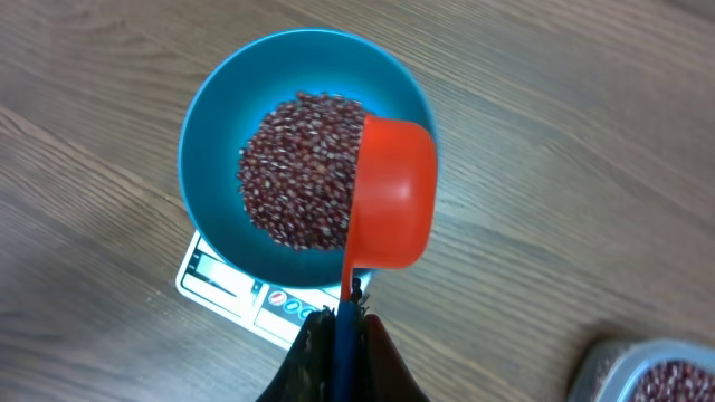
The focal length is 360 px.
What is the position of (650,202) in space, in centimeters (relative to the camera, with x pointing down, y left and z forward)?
(0.3, -26.1, 31.6)

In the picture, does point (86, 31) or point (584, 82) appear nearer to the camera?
point (584, 82)

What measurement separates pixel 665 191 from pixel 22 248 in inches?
23.36

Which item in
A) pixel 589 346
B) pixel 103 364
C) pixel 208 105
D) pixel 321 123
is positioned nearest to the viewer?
pixel 208 105

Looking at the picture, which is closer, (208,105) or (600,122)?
(208,105)

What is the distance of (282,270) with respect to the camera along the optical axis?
0.823 ft

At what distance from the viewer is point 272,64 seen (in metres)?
0.26

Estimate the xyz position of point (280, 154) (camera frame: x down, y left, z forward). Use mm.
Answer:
(-34, 56, 278)

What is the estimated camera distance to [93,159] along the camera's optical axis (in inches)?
13.50

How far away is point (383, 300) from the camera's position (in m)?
0.32

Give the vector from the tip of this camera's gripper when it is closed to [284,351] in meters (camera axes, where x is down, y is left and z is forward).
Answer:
(0.102, 0.063, 0.232)

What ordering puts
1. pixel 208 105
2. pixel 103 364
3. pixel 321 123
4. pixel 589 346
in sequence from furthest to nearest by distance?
pixel 103 364
pixel 589 346
pixel 321 123
pixel 208 105

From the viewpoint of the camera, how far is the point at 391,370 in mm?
64

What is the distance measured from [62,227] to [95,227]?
33 mm

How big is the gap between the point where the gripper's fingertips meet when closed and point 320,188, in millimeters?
183

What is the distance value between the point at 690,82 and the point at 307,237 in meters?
0.36

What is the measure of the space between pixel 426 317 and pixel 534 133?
0.628 ft

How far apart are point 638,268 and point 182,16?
0.48 meters

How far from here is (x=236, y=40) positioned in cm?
34.2

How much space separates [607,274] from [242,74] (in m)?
0.34

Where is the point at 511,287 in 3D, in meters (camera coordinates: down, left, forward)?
(0.078, -0.139, 0.319)

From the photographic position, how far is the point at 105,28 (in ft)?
1.14

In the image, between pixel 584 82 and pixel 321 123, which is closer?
pixel 321 123

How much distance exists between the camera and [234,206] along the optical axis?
0.906ft

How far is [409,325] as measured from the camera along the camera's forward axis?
1.056ft

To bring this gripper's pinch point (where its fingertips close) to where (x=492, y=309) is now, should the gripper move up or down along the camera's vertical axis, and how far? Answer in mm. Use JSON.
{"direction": "down", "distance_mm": 63}

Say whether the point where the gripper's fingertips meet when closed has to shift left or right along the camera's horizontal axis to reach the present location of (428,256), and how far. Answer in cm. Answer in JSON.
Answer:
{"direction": "right", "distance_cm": 6.6}
